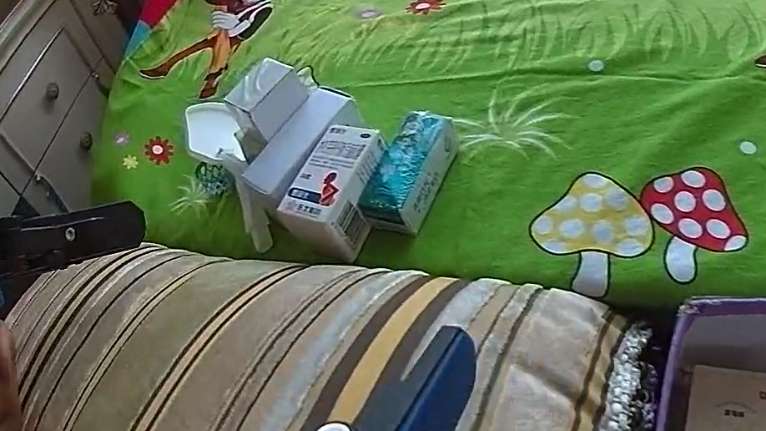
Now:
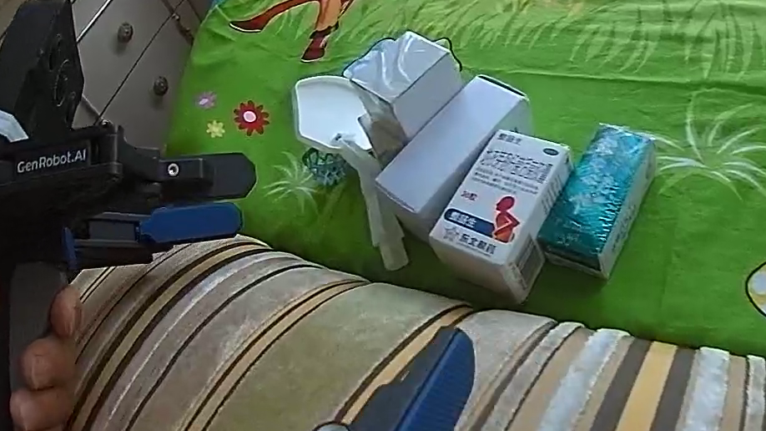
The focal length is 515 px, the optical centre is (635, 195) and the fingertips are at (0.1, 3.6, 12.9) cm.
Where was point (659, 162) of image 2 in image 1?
[461, 140]
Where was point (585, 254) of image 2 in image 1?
[391, 212]
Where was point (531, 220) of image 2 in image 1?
[348, 189]
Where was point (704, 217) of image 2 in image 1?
[497, 178]
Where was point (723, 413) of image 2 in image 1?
[476, 316]
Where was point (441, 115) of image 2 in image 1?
[291, 120]
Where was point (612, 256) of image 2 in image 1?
[417, 214]
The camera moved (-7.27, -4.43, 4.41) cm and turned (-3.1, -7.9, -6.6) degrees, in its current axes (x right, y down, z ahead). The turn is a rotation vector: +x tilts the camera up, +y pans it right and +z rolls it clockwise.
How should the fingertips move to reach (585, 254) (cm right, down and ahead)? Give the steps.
Same point in image 1: (391, 212)
Lens distortion: too large to triangulate
Depth ≈ 22.4 cm
Right of the camera = (x - centre x) · depth / focal length = (585 - 635) · 22.4 / 515 = -2.2 cm
Down from the camera = (y - centre y) · depth / focal length = (254 - 195) · 22.4 / 515 = 2.6 cm
Offset = (right, down, depth) - fingertips = (-2.2, 2.6, 22.4) - (0.1, 3.6, 12.9) = (-2.3, -1.0, 9.5) cm
Would closing now pinch that exact spot? no
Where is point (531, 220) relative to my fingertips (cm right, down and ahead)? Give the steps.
Same point in image 1: (348, 189)
Lens distortion: too large to triangulate
Depth ≈ 22.0 cm
Right of the camera = (x - centre x) · depth / focal length = (531 - 635) · 22.0 / 515 = -4.4 cm
Down from the camera = (y - centre y) · depth / focal length = (220 - 195) · 22.0 / 515 = 1.1 cm
Offset = (right, down, depth) - fingertips = (-4.4, 1.1, 22.0) - (0.1, 3.6, 12.9) = (-4.5, -2.5, 9.1) cm
Would closing now pinch that exact spot? no
